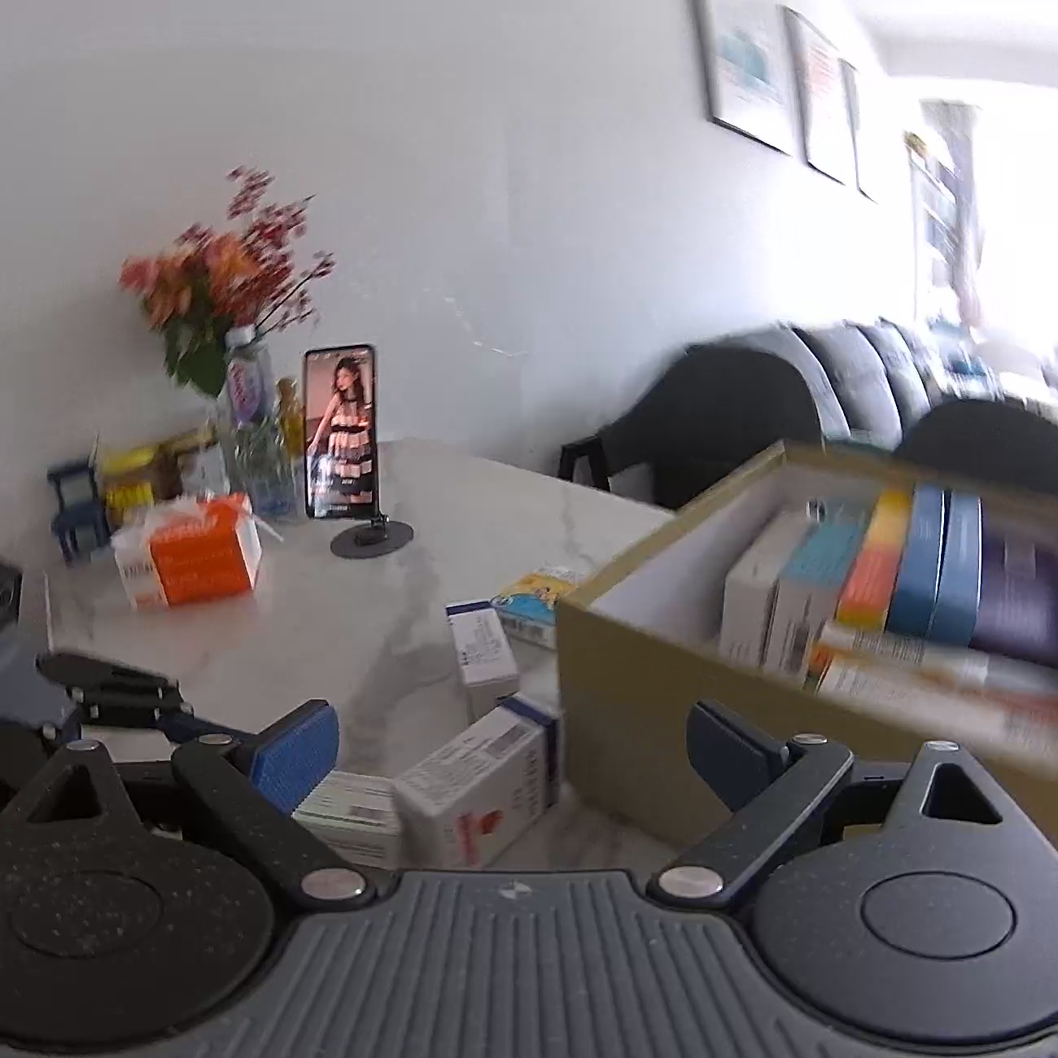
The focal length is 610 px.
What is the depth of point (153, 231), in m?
0.630
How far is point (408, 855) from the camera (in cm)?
25.8
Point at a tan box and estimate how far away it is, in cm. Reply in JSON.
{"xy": [614, 666], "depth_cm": 25.6}
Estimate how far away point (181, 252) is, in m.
0.666
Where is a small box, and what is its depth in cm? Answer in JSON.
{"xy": [487, 666], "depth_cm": 32.0}
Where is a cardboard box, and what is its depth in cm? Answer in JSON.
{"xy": [487, 784], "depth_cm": 25.4}
